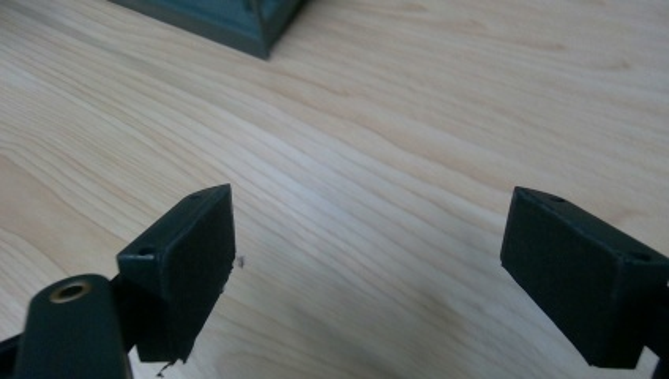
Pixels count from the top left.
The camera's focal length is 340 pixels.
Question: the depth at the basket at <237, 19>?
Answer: 19.5 centimetres

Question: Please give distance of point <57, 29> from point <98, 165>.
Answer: 13.5 centimetres

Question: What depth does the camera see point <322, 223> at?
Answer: 14.0 centimetres

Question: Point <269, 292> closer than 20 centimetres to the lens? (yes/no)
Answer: yes

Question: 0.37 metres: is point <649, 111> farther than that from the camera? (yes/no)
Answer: no

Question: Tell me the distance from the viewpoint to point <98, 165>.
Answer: 16.2 centimetres

